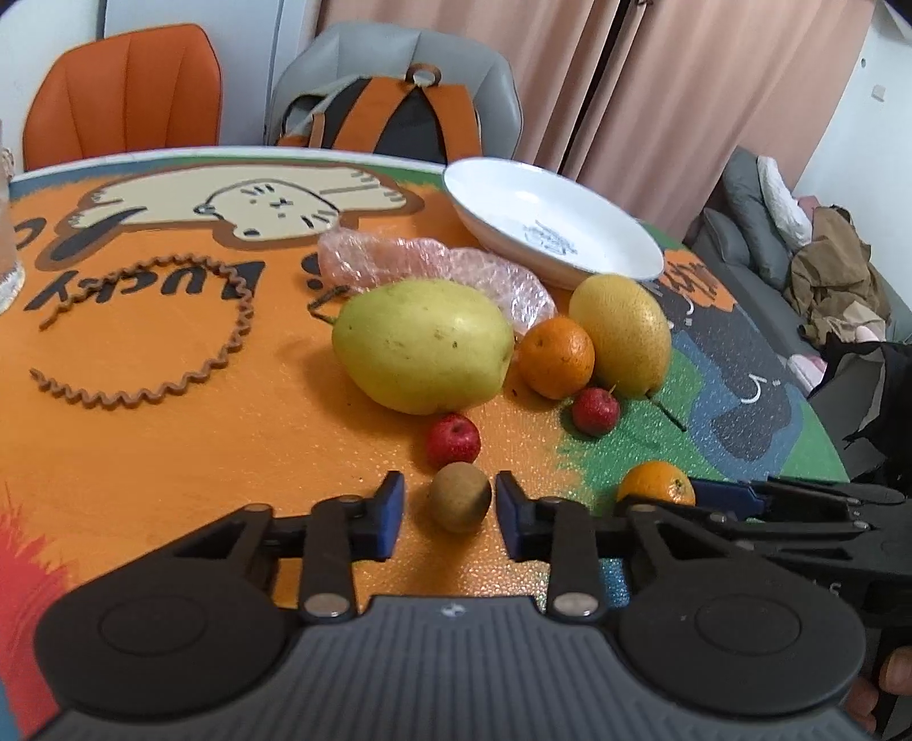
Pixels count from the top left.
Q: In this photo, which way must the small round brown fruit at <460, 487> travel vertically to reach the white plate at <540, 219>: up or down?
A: up
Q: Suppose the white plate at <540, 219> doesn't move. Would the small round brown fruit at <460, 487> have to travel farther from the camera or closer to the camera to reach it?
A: farther
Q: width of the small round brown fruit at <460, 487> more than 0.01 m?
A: yes
